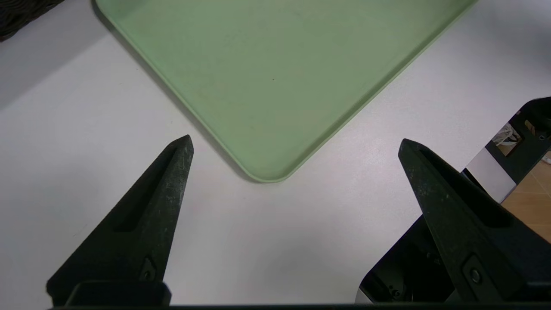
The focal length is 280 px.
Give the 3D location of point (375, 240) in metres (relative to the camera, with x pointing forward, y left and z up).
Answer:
(0.307, -0.112, -0.093)

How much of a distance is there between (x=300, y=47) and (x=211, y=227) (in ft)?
0.70

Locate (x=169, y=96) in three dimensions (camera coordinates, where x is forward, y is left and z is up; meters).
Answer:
(0.279, 0.106, 0.061)

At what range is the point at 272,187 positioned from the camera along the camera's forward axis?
291 mm

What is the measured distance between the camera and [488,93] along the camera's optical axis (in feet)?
1.12

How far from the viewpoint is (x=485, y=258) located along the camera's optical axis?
0.236 feet

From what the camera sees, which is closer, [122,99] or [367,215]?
[122,99]

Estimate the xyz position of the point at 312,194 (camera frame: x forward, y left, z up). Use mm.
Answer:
(298, -40, -40)

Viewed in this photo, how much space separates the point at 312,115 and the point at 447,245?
0.23 metres

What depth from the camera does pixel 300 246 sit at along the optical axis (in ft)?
0.96

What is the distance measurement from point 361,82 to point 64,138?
12.18 inches

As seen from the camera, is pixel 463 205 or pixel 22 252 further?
pixel 22 252

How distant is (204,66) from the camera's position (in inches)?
11.24

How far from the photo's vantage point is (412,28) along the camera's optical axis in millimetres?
328

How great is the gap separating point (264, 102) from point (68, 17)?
0.21 metres

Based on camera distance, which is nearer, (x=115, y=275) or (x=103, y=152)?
(x=115, y=275)

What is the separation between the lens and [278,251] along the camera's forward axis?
0.29 meters

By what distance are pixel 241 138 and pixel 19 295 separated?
0.24 meters

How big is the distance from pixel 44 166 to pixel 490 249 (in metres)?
0.33

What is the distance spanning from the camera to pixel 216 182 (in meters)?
0.28

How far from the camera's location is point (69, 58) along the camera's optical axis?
266mm
